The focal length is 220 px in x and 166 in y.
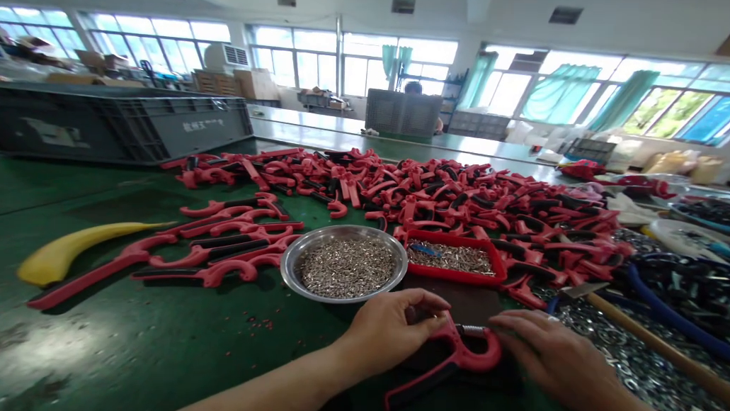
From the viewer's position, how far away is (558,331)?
19.7 cm

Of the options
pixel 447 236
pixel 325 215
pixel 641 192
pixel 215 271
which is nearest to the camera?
pixel 215 271

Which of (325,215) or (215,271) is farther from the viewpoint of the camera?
(325,215)

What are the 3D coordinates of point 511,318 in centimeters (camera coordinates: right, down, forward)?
(16.4, 16.8, 22.5)

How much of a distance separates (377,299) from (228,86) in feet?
23.83

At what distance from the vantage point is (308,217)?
1.757 feet

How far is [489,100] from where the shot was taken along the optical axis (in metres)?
4.85

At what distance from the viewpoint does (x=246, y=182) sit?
69.6cm

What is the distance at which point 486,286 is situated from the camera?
1.113ft

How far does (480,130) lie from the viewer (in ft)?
15.85

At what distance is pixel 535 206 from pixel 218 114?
1.20m

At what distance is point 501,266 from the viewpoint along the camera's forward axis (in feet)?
1.14

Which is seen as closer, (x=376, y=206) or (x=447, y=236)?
(x=447, y=236)

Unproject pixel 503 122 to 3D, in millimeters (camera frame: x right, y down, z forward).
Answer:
(3345, -2680, 4871)

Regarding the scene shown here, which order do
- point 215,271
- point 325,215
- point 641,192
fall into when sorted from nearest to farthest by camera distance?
point 215,271
point 325,215
point 641,192

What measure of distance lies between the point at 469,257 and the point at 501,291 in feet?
0.28

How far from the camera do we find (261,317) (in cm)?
30.6

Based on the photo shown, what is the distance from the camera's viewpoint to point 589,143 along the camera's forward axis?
422.3 cm

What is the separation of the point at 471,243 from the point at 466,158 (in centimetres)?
554.6

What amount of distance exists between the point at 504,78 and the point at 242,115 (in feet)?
19.39

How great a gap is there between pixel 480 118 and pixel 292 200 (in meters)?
5.67

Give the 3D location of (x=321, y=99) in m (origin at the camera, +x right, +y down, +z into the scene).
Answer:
(-1.076, -3.569, 5.794)
